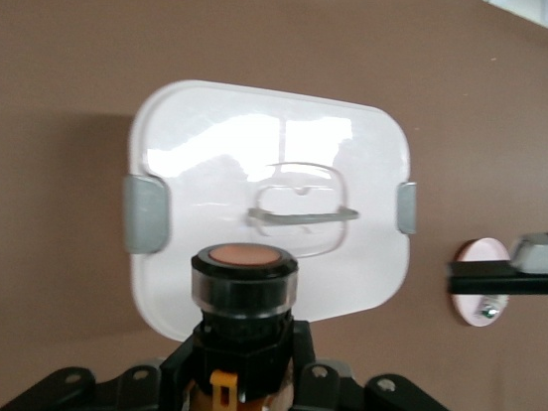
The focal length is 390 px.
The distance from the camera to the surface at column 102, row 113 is 44.2 centimetres.
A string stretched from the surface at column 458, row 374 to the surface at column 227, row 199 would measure 69.2 centimetres.
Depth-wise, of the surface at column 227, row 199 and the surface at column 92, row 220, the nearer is the surface at column 227, row 199.
